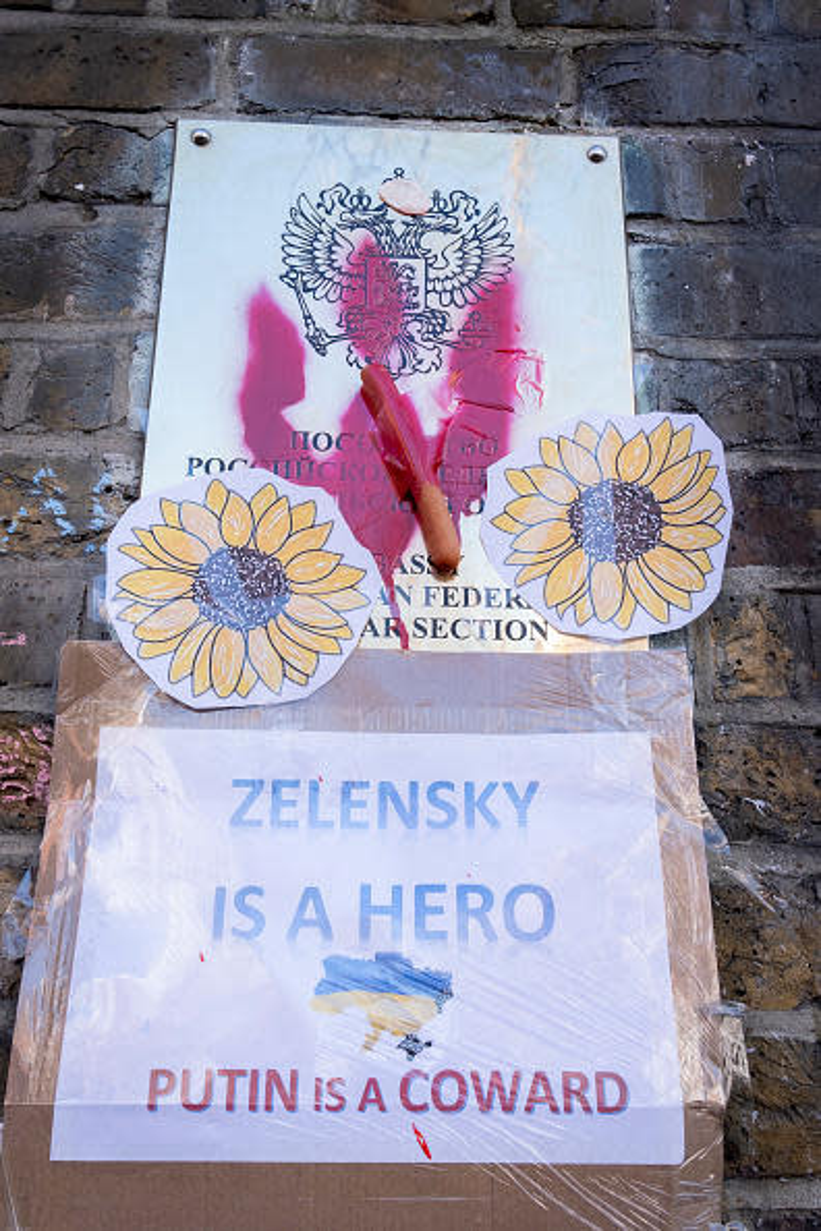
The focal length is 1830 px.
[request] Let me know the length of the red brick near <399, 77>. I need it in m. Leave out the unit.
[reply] 0.201
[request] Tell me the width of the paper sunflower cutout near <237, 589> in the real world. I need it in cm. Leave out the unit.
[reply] 14.9
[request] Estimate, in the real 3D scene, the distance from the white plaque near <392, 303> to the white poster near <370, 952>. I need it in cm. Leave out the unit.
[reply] 39.1
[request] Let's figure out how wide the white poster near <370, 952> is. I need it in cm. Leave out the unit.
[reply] 30.8
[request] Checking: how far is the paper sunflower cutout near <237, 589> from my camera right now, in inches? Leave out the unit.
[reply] 40.5
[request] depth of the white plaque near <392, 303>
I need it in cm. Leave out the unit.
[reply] 110.0
